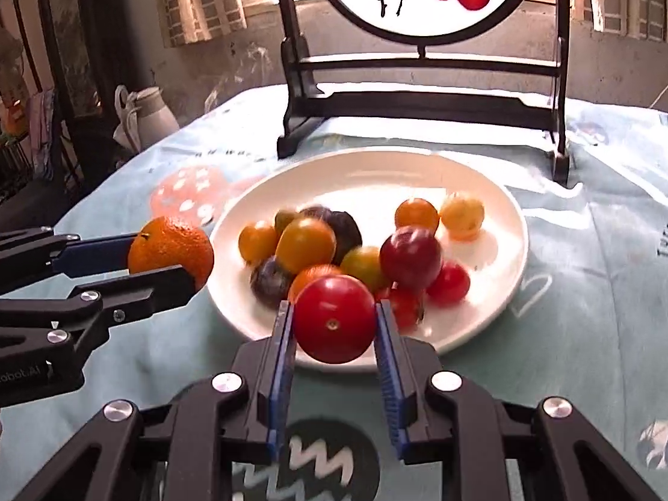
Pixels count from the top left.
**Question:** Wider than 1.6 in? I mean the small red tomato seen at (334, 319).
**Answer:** nope

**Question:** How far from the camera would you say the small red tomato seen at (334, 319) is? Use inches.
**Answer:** 3.9 in

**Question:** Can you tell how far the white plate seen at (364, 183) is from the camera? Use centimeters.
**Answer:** 37.7 cm

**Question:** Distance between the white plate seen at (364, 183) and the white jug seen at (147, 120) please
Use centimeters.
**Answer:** 84.4 cm

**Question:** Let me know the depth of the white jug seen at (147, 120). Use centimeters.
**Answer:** 94.2 cm

